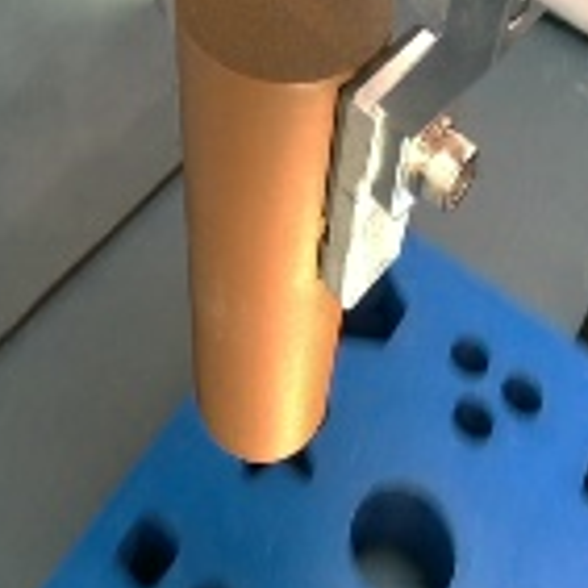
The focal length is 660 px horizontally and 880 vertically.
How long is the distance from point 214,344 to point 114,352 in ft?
0.765

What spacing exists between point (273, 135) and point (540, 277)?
0.337 metres

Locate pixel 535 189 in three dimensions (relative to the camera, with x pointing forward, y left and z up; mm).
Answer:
(451, -160, 52)

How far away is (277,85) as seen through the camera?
0.106 m

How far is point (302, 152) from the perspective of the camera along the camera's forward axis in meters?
0.115

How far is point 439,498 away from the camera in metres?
0.281

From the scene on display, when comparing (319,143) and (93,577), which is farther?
(93,577)

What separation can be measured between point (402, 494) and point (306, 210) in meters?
0.185

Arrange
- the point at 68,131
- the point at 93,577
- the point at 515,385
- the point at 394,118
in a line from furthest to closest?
the point at 68,131, the point at 515,385, the point at 93,577, the point at 394,118

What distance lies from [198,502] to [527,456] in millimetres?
144

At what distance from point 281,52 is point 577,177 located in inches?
15.64

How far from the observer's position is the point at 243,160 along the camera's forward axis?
0.117 metres

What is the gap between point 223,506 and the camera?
0.903ft

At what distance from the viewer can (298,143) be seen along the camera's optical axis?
11.4 centimetres

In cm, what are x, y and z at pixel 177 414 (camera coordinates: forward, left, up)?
(29.7, 5.4, -4.2)

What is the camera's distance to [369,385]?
1.009 ft

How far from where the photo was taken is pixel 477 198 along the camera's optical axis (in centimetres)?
44.4

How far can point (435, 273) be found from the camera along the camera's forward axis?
1.126ft

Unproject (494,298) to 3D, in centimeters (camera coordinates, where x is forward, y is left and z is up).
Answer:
(33.7, -10.0, -0.2)

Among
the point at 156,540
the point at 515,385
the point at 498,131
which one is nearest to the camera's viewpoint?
the point at 156,540

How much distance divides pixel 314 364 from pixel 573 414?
189 mm

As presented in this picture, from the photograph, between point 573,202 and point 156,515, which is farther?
point 573,202

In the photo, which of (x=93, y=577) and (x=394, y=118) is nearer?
(x=394, y=118)
